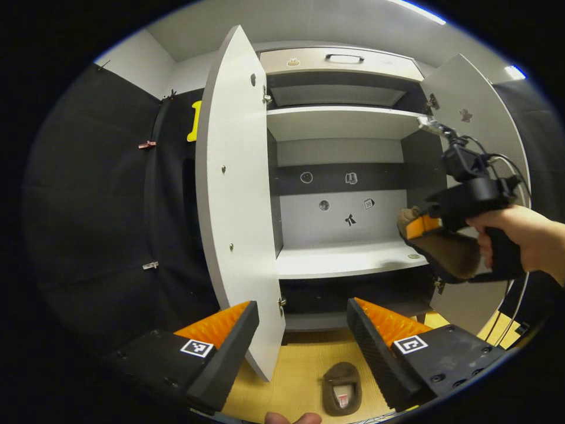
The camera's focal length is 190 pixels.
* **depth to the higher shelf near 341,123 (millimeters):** 486
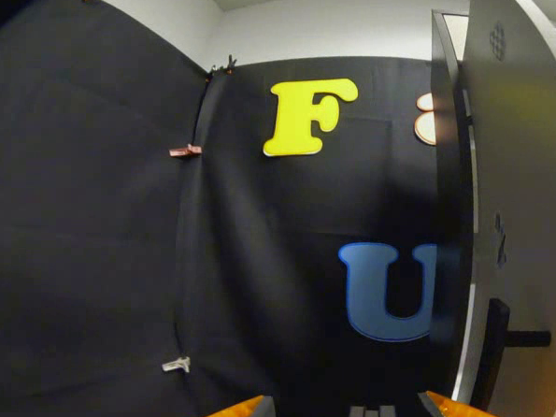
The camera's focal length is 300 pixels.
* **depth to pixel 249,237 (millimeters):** 882
